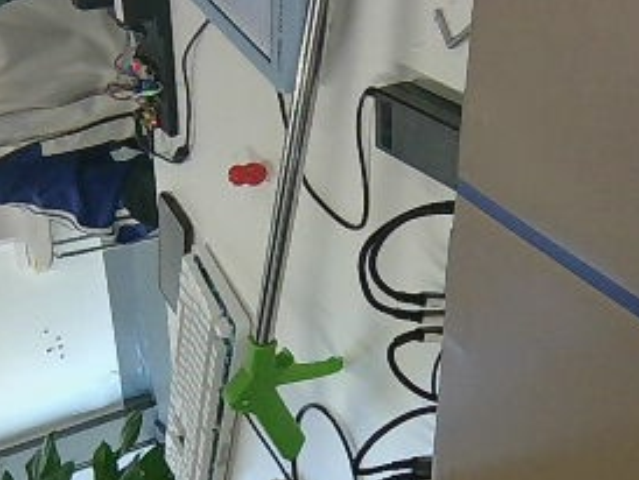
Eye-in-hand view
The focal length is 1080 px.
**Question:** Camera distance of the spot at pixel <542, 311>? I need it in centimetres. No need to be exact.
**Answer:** Looking through the camera, the spot at pixel <542, 311> is about 60 cm away.

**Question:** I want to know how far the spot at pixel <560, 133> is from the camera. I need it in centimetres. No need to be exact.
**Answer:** The depth of the spot at pixel <560, 133> is 55 cm.

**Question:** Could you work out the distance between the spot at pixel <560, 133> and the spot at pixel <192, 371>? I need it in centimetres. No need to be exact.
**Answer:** Going straight from the spot at pixel <560, 133> to the spot at pixel <192, 371> covers 82 cm.

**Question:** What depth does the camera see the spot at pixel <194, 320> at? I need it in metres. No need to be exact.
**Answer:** The spot at pixel <194, 320> sits 1.26 m from the camera.

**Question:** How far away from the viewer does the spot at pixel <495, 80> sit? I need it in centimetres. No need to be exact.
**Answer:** The distance from the camera to the spot at pixel <495, 80> is 59 cm.

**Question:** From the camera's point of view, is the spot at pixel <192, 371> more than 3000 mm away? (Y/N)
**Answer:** N.

